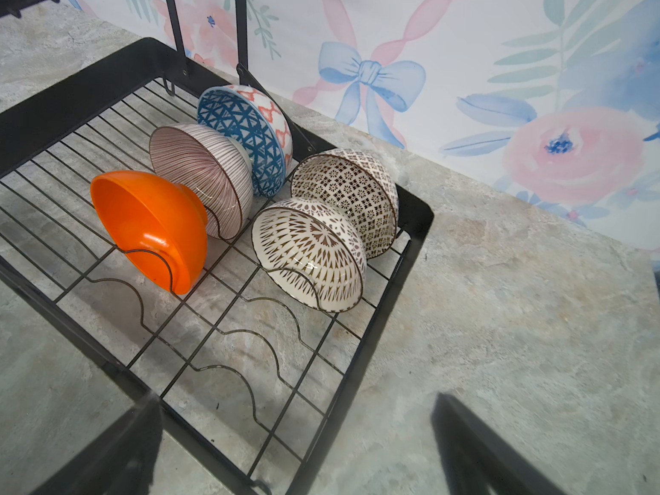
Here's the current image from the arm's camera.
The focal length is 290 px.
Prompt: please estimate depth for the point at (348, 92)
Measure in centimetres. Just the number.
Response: 42.0

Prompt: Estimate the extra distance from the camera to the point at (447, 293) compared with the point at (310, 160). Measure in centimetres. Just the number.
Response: 8.4

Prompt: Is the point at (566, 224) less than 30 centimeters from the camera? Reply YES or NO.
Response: NO.

